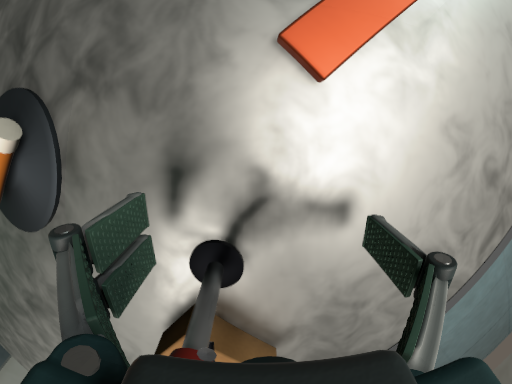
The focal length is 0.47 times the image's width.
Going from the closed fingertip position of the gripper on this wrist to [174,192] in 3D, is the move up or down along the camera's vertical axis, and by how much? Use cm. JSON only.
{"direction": "up", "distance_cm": 2.9}

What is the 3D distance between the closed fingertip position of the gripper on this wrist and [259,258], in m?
0.06

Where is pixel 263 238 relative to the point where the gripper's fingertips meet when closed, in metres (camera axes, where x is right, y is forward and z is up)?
(0.005, 0.042, -0.012)

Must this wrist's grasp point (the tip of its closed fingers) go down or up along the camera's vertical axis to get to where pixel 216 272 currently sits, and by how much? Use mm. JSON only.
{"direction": "down", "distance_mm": 39}

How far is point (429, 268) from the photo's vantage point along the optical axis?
0.10 m

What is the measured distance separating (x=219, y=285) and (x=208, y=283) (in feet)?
0.04

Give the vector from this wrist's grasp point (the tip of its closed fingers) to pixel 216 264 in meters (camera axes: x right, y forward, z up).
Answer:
(-0.037, 0.035, -0.035)

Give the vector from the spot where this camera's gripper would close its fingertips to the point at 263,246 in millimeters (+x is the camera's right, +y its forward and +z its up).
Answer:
(5, 45, -20)

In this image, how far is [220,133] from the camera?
19.0 cm

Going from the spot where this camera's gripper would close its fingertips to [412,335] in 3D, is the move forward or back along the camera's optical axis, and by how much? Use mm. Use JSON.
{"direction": "back", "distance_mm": 113}

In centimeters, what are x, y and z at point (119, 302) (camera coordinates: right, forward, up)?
(-8.2, 12.0, -6.6)

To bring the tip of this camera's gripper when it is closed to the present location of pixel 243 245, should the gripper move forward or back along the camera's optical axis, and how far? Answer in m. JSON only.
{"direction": "forward", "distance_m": 0.044}

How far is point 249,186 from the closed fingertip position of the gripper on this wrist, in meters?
0.05

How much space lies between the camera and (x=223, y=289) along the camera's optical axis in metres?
0.23

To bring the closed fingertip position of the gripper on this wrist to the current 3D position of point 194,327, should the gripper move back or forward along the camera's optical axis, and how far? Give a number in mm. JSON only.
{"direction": "back", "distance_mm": 39}

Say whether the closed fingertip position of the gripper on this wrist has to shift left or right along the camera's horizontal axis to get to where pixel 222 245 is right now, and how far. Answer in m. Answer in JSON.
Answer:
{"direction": "left", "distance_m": 0.031}

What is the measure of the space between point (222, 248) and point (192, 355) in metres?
0.11

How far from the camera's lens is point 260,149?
7.64 inches

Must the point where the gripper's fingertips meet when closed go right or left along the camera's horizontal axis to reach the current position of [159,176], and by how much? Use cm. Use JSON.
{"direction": "left", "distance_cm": 8.5}
